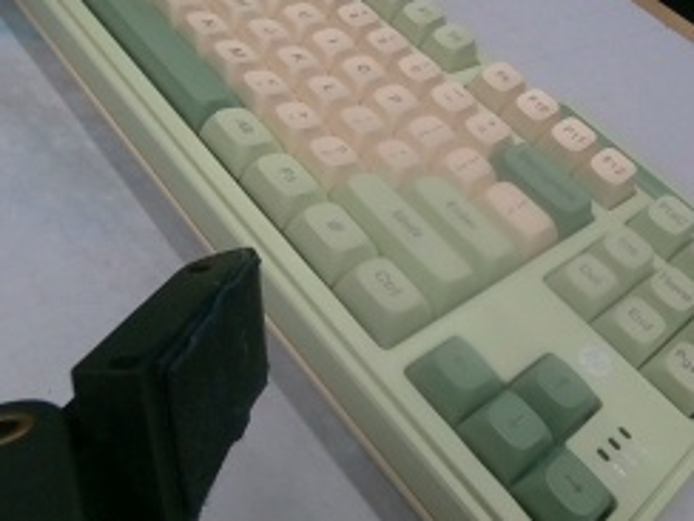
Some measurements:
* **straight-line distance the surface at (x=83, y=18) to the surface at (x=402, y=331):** 0.161 m.
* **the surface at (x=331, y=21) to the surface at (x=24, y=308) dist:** 0.153 m.
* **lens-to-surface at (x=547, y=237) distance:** 0.189 m.
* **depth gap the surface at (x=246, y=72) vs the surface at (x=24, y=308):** 0.043 m.
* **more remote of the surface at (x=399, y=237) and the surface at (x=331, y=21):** The surface at (x=331, y=21).
